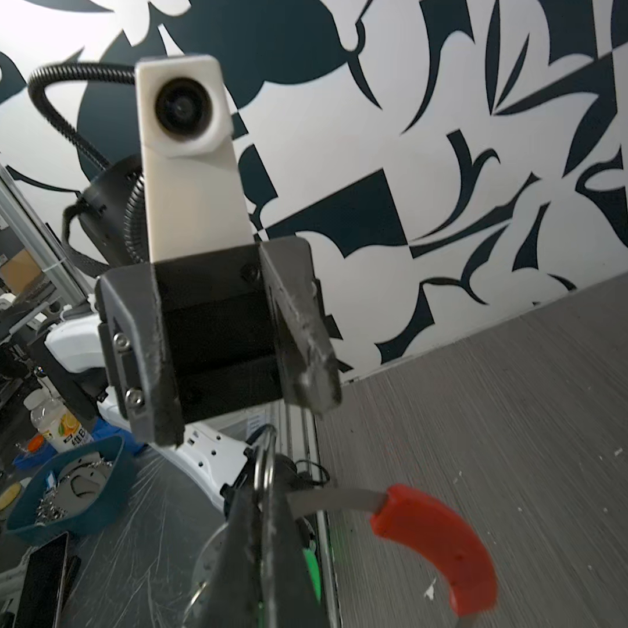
Could you estimate how far the bottle at (x=54, y=420) is from the camera?
32.3 inches, roughly.
In the real world, how wide is the blue basket at (x=104, y=510)?
Roughly 10.1 inches.
Not the pixel distance, the real one: how far is the bottle at (x=54, y=420) from the blue basket at (x=104, y=510)?
About 9.2 inches apart.
